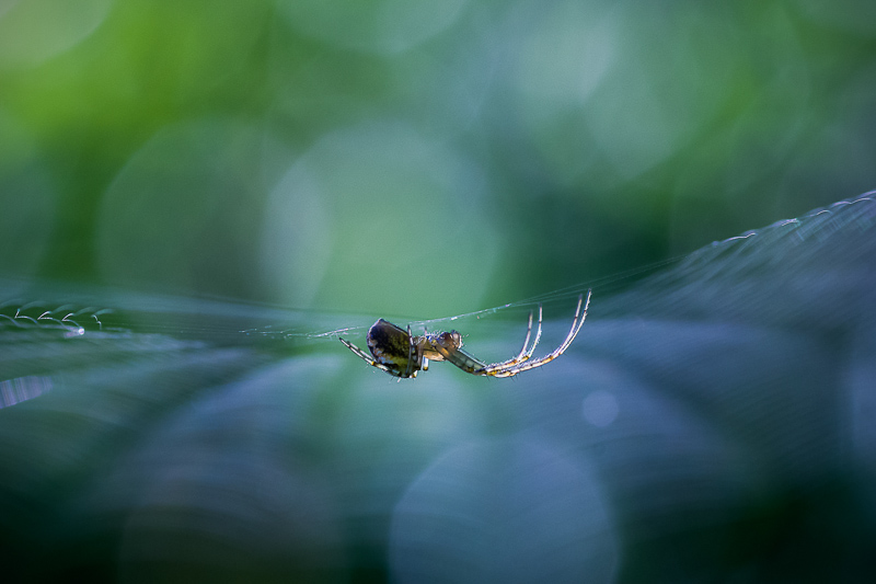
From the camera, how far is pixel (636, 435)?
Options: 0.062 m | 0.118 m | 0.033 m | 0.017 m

0.033 m

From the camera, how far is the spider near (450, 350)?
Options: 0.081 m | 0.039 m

0.039 m

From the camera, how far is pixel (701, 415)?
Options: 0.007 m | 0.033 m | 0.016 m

0.033 m

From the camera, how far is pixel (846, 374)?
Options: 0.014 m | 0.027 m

0.027 m

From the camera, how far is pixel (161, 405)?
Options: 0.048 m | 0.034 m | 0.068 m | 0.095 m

0.034 m

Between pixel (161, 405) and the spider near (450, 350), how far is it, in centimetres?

1.8 cm

